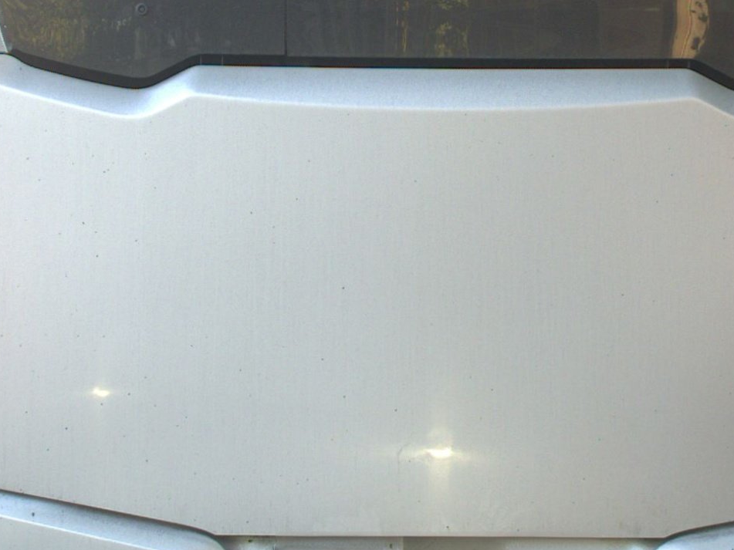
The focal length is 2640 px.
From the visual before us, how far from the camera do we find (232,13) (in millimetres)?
5696

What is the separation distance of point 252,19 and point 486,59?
51 cm

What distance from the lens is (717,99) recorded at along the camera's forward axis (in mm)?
5745

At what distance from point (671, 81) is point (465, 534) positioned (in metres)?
1.08

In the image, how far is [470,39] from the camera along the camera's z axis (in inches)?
226

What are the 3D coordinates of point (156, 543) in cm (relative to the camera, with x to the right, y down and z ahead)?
(-46, 58, 574)

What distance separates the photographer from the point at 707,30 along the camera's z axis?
5734 millimetres

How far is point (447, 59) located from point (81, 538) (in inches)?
51.5

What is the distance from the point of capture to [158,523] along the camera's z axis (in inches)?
226

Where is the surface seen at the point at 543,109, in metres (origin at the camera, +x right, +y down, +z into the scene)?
(0.38, -0.35, 5.71)

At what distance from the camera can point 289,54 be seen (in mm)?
5750

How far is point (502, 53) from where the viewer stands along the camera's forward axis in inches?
225

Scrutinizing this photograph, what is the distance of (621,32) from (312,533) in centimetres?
127

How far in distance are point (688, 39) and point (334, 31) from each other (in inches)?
30.2

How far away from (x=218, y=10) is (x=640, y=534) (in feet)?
4.77

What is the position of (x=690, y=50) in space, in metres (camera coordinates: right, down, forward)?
(0.70, -0.48, 5.75)

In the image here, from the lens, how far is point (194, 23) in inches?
224

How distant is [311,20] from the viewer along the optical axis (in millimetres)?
5714
